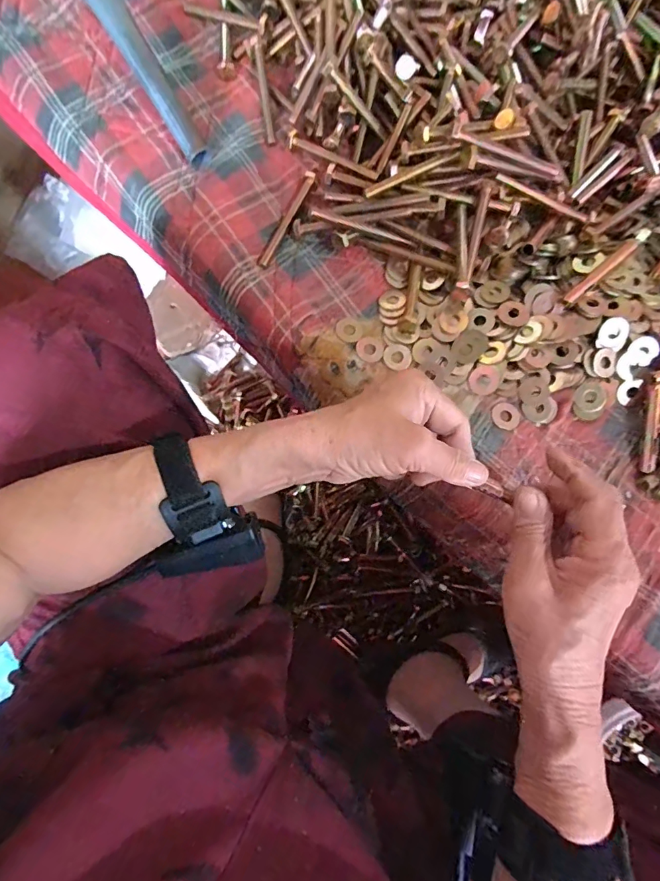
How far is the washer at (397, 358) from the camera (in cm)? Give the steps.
Edge pixels: (382, 357), (412, 357)
True span ≈ 2.6 cm
Span in the image = 412 − 382 = 30 px
Focal length ≈ 440 px
Depth = focal length × true span ÷ span in the image = 440 × 2.6 ÷ 30 = 38.1 cm
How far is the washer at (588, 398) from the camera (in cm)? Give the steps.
Edge pixels: (572, 398), (608, 398)
True span ≈ 3.1 cm
Span in the image = 608 − 572 = 36 px
Depth = focal length × true span ÷ span in the image = 440 × 3.1 ÷ 36 = 37.9 cm
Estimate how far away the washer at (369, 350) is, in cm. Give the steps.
Edge pixels: (355, 349), (384, 349)
True span ≈ 2.5 cm
Span in the image = 384 − 355 = 29 px
Depth = focal length × true span ÷ span in the image = 440 × 2.5 ÷ 29 = 37.9 cm
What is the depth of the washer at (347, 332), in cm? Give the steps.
Edge pixels: (335, 330), (362, 330)
True span ≈ 2.5 cm
Span in the image = 362 − 335 = 27 px
Depth = focal length × true span ÷ span in the image = 440 × 2.5 ÷ 27 = 40.7 cm
